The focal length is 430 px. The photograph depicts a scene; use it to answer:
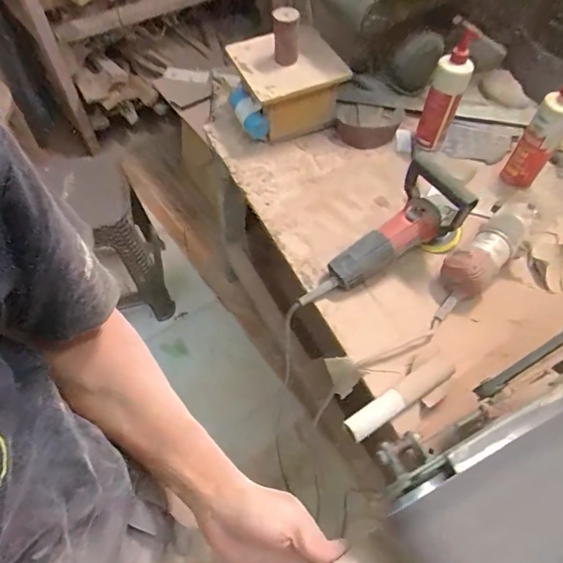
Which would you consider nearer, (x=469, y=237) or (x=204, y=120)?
(x=469, y=237)

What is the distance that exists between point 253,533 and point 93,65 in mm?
1634

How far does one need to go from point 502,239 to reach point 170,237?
1203 mm

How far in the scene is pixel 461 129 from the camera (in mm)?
993

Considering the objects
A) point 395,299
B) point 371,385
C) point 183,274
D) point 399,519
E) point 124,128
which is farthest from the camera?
point 124,128

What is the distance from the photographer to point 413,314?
2.347ft

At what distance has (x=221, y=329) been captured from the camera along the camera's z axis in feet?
4.828

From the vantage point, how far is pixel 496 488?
32.3cm

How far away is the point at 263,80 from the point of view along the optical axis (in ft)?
2.684

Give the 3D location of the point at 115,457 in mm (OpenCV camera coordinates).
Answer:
(-143, 151, 373)

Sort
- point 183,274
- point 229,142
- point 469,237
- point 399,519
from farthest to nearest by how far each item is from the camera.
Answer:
point 183,274
point 229,142
point 469,237
point 399,519

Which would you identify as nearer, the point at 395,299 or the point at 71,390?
the point at 71,390

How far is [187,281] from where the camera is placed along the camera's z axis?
158.3 cm

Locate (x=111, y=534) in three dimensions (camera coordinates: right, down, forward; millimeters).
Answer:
(-133, 198, 339)

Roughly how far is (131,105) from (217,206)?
590mm

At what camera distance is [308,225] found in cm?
81.9

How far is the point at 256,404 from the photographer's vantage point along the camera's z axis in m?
1.358

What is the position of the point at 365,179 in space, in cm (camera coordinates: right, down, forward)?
(17.0, -20.8, 88.3)

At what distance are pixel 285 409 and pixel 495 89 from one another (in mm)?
1049

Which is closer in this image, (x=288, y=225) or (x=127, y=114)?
(x=288, y=225)

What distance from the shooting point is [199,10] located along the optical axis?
1.676 metres

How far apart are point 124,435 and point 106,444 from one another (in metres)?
0.016

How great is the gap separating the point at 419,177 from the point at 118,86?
130.5 cm
